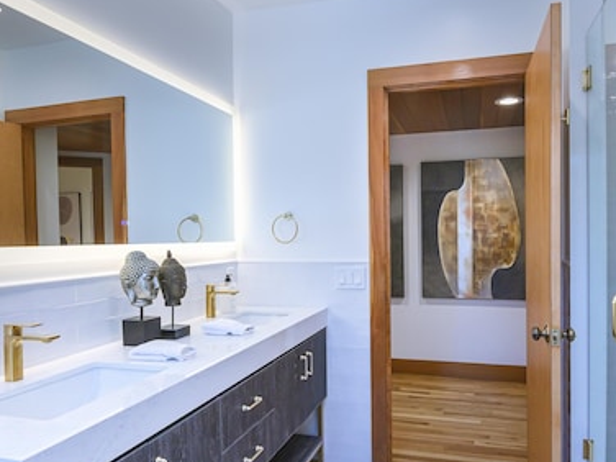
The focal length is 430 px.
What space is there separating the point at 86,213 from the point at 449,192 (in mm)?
2917

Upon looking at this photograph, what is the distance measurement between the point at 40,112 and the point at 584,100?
2.19 m

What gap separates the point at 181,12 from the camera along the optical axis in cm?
221

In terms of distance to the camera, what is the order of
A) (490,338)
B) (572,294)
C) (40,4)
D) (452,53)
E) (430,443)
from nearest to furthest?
1. (40,4)
2. (572,294)
3. (452,53)
4. (430,443)
5. (490,338)

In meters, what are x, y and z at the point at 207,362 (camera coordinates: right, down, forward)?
(-0.31, 0.43, 1.44)

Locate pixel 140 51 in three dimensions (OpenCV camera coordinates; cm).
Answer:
(-72, -78, 199)

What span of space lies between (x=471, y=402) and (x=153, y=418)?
2.73 metres

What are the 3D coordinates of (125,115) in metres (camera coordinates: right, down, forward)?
(-0.75, -0.48, 1.91)

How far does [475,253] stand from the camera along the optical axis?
3.63m

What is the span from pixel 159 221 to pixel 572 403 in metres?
2.08

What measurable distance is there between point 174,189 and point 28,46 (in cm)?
81

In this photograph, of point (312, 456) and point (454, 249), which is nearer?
point (312, 456)

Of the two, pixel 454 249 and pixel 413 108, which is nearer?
pixel 413 108

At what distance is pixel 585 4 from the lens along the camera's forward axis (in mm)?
1847

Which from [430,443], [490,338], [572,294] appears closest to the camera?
[572,294]

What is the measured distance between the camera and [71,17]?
1680 mm

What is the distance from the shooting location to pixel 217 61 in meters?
2.48

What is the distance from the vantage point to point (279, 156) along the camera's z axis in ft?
8.36

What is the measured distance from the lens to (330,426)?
96.4 inches

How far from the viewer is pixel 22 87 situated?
4.97 feet

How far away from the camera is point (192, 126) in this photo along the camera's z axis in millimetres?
2306

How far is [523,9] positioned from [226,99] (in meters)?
1.66

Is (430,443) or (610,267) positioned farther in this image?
(430,443)
